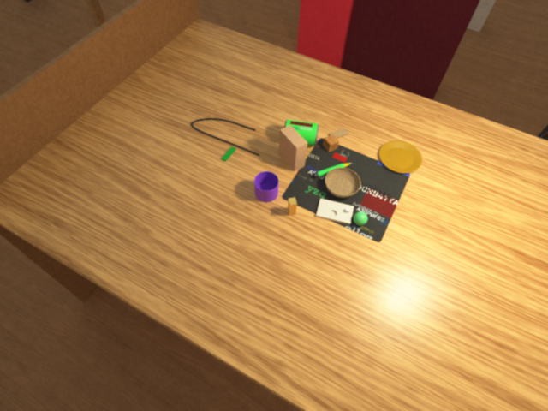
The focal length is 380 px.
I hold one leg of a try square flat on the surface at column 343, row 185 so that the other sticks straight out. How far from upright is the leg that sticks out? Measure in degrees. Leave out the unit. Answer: 0
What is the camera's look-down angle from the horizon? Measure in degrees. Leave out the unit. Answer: 57
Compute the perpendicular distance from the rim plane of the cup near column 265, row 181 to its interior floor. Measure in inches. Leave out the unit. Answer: 2
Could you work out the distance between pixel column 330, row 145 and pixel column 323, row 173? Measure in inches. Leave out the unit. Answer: 4
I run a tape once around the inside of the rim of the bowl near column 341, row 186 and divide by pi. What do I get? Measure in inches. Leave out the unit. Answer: 4
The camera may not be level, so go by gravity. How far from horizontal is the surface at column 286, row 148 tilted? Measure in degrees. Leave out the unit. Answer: 90
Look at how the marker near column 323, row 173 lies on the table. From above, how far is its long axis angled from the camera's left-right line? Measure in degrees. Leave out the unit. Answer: 23
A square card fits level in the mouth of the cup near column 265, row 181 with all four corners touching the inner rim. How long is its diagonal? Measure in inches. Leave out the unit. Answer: 3
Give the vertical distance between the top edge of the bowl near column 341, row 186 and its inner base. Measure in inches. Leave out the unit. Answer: 1
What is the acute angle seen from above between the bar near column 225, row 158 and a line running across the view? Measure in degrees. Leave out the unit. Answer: 60
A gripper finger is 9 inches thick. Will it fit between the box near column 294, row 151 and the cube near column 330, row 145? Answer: Nope.
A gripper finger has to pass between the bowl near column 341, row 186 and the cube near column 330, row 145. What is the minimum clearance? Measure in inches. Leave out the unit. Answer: 4
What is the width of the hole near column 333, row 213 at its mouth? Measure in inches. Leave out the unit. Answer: 1
